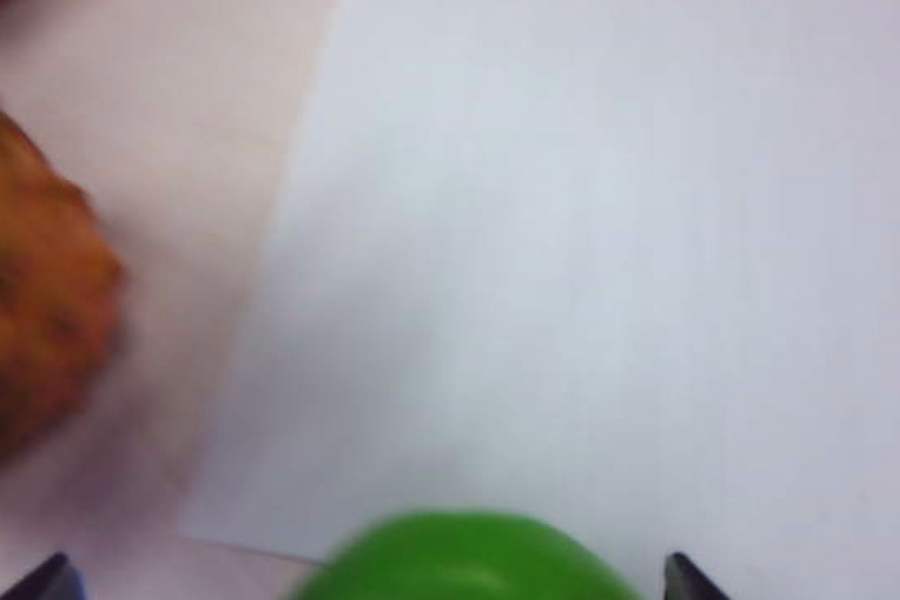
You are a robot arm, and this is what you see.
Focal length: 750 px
The paper @ [606, 273] is fixed in place; which horizontal direction should the pineapple @ [9, 268] be shifted to reach it?
A. left
B. right
=> B
would the gripper's fingertips end up beyond the paper @ [606, 273] after going 2.3 inches forward?
A. No
B. Yes
=> A
